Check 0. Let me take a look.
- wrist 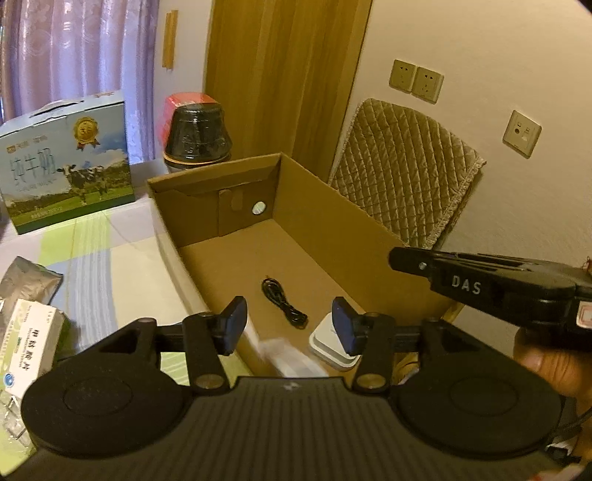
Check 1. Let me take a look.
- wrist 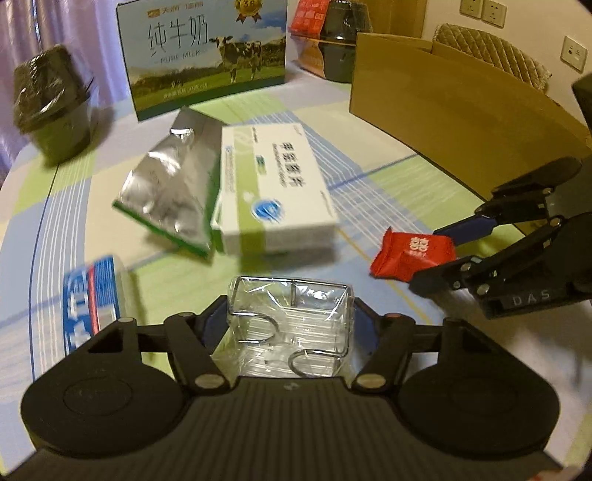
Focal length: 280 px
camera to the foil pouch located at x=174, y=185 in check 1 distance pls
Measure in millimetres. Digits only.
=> 197
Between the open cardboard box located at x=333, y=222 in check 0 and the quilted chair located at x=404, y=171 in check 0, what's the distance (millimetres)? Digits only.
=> 437
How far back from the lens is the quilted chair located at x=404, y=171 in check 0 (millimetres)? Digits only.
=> 697
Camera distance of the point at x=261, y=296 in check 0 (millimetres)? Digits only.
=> 368
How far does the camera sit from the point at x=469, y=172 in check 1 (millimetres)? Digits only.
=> 265
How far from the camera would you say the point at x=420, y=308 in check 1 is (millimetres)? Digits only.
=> 180
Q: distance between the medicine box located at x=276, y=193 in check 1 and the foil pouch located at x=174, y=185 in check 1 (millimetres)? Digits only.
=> 83
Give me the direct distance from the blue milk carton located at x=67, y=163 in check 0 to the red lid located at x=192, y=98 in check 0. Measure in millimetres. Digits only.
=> 264
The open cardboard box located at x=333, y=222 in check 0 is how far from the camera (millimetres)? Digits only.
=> 374
